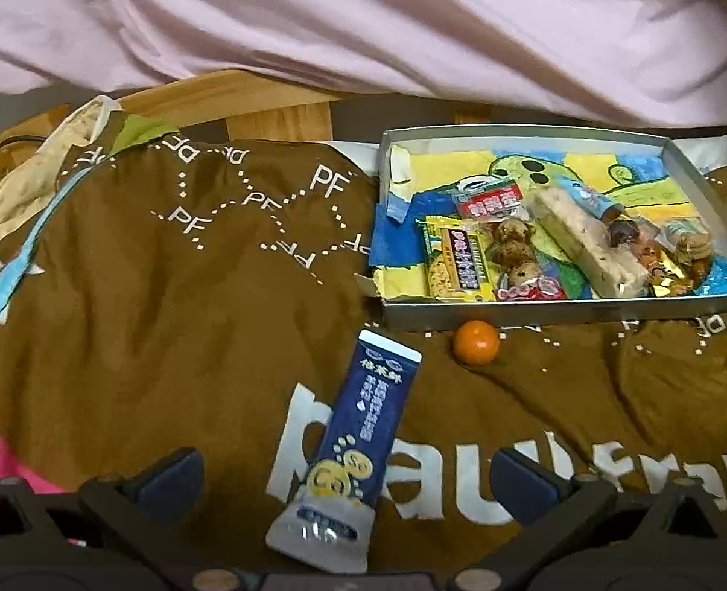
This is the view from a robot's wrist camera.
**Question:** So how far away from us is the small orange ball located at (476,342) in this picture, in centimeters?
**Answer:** 30.5 cm

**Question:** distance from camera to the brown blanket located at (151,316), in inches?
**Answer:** 10.1 in

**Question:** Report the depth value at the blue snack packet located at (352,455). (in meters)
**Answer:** 0.217 m

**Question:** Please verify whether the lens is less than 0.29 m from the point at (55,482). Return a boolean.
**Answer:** true

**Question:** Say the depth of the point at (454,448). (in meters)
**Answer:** 0.245 m

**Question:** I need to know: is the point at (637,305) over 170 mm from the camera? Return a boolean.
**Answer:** true

